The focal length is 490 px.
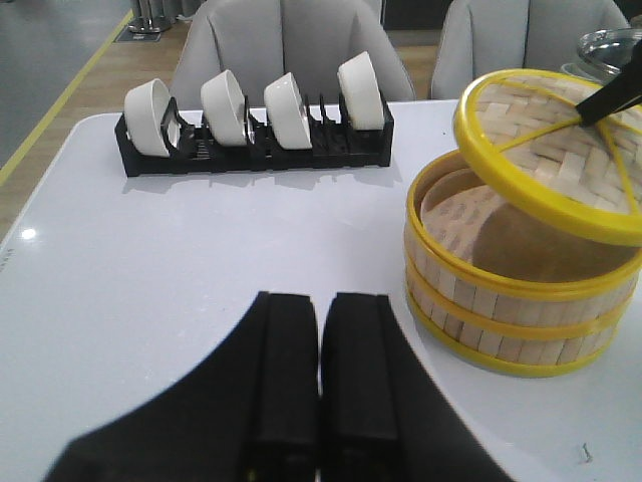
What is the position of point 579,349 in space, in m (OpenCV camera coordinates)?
(0.235, 0.120, 0.453)

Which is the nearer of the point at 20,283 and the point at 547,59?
the point at 20,283

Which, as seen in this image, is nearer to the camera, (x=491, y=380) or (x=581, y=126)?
(x=581, y=126)

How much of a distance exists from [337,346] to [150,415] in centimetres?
3.6

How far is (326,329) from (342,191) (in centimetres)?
61.3

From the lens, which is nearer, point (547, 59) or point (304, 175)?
point (304, 175)

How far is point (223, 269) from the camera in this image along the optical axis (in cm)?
58.2

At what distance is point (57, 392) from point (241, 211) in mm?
306

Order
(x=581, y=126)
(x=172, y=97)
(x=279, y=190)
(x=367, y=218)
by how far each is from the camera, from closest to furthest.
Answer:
1. (x=581, y=126)
2. (x=367, y=218)
3. (x=279, y=190)
4. (x=172, y=97)

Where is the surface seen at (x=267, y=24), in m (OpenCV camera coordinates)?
(-0.110, -0.391, 0.996)

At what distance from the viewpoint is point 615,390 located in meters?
0.454

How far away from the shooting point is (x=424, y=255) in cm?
45.5

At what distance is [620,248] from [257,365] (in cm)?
40.5

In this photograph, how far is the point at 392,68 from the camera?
964 millimetres

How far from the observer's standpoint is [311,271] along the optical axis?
1.905ft

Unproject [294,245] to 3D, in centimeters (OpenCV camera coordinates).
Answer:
(-3.5, 3.4, 61.8)

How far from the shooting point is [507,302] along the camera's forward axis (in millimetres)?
413

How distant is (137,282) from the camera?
0.565m

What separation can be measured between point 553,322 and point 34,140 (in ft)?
8.566

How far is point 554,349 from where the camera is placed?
1.462 ft

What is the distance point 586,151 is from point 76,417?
48.4cm

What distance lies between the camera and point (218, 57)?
97.3cm

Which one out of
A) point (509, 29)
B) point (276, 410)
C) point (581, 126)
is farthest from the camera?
point (509, 29)
